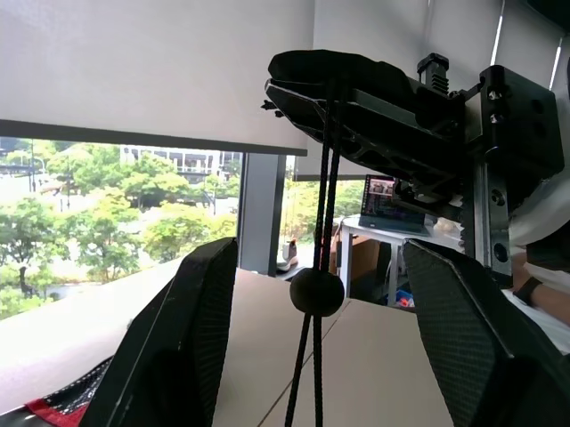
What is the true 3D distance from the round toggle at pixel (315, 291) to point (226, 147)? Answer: Approx. 773mm.
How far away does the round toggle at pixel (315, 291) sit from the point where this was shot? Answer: Approx. 112mm.
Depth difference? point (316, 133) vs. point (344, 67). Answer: Approx. 21mm.
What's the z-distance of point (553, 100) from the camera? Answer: Approx. 136mm.
